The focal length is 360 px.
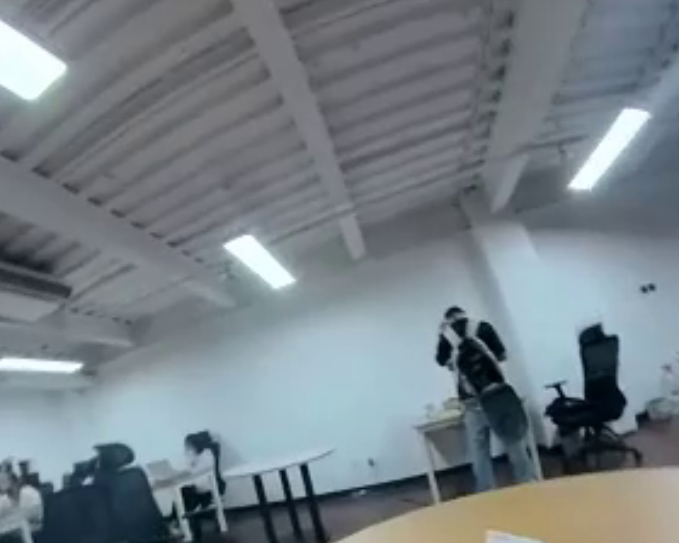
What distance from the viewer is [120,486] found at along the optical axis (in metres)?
1.592

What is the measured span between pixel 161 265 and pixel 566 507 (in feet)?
11.483

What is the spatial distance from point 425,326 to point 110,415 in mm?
4687

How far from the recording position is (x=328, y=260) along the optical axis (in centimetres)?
474.7

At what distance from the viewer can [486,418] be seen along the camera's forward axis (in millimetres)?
2686

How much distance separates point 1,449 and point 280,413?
4147 mm

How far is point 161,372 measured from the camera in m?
4.595

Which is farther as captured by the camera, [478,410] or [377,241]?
[377,241]

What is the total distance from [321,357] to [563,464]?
2.866 m

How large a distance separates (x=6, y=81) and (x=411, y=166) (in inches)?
133.18

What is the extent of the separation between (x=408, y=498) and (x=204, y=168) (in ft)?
11.594

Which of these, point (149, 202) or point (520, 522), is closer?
point (520, 522)

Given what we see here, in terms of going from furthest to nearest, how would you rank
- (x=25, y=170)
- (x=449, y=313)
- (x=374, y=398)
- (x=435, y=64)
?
(x=374, y=398) > (x=449, y=313) > (x=435, y=64) > (x=25, y=170)

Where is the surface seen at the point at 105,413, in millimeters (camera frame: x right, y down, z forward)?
(-3549, 2029, 4513)

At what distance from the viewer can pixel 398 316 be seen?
4.411 meters

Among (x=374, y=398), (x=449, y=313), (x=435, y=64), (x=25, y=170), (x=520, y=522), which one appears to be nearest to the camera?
(x=520, y=522)

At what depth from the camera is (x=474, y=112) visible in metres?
3.281

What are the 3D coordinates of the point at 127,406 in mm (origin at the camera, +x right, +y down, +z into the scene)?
(-3098, 1869, 4495)

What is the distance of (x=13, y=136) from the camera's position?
1.712m

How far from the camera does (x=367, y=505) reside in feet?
10.704

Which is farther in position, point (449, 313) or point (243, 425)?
point (243, 425)

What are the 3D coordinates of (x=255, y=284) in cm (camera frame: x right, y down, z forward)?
(-109.3, 15.2, 480.1)

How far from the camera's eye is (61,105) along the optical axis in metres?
1.752
